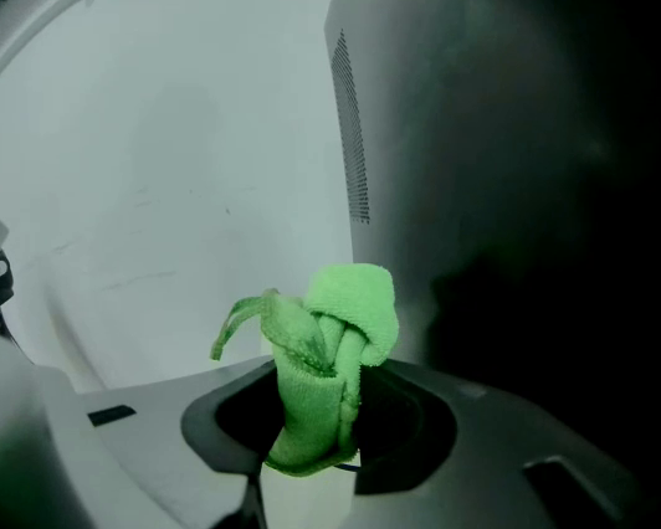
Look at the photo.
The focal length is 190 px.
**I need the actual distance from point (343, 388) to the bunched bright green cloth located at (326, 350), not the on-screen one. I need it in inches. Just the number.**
0.7

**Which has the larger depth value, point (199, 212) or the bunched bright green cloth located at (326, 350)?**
point (199, 212)

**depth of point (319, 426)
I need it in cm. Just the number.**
5.9

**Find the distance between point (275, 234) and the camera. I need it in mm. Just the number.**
408

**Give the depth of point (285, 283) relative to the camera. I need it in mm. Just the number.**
443

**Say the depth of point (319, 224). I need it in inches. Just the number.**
17.0

